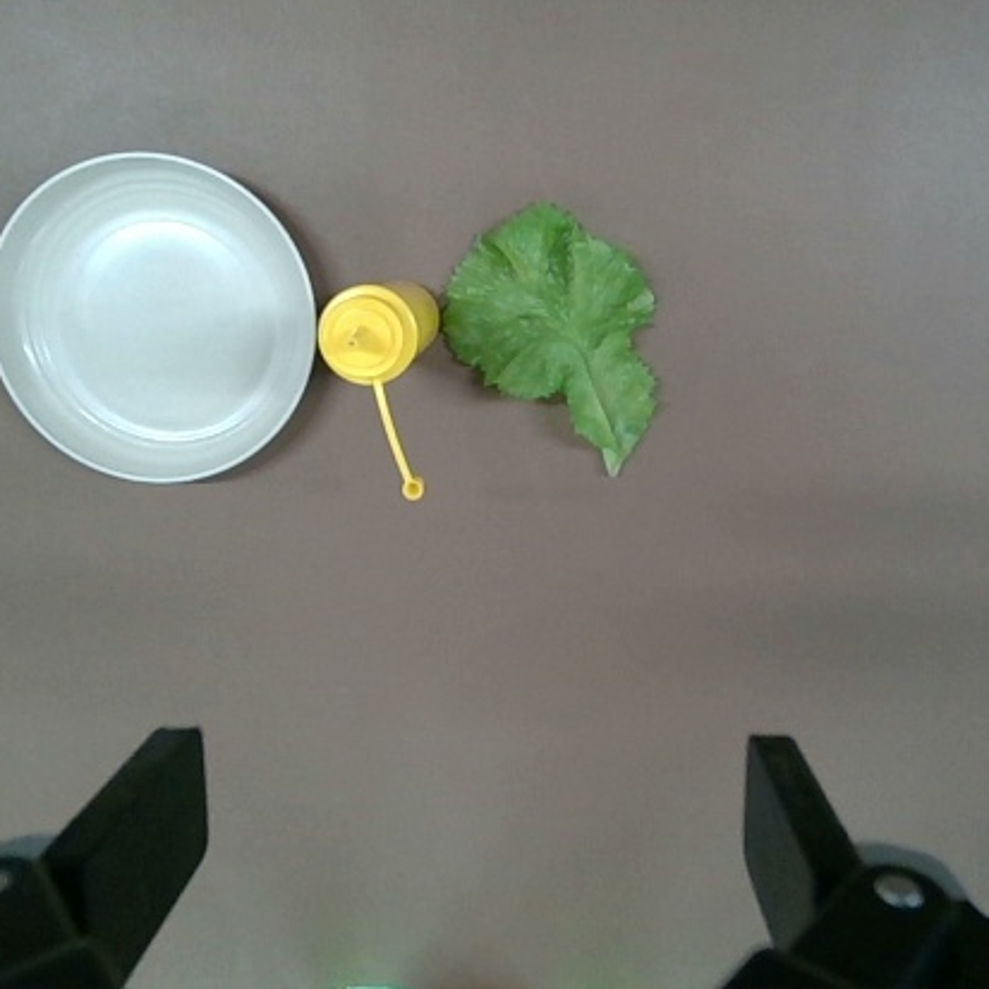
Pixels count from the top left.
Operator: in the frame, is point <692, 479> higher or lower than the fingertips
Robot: higher
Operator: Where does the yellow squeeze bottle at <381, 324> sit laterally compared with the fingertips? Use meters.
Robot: left: 0.06 meters
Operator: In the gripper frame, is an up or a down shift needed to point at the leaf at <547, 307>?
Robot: up
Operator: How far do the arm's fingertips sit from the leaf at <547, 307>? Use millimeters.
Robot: approximately 426 millimeters
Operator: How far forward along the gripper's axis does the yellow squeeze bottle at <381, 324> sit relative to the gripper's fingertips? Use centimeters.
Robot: approximately 28 centimeters
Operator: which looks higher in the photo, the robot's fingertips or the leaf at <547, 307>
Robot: the leaf at <547, 307>
